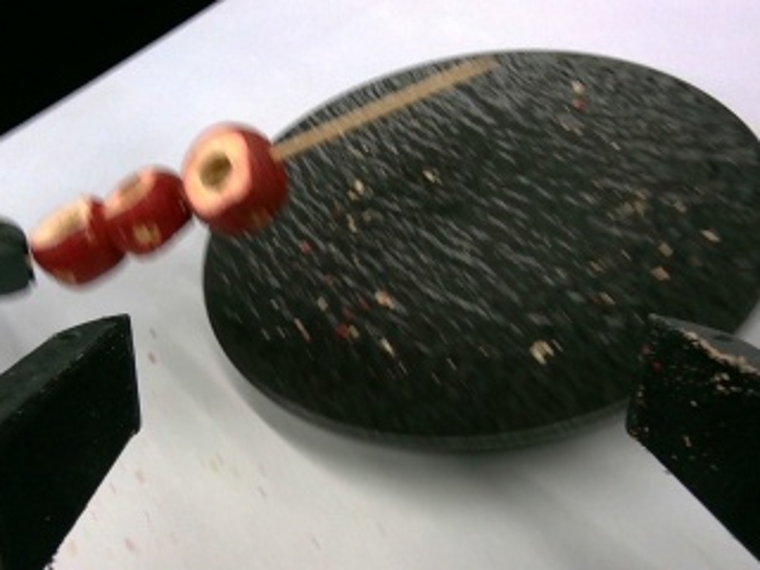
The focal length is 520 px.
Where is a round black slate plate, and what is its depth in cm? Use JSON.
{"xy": [547, 207], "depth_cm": 19.8}
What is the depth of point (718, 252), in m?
0.155
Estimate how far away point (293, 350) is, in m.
0.185
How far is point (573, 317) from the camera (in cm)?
16.4
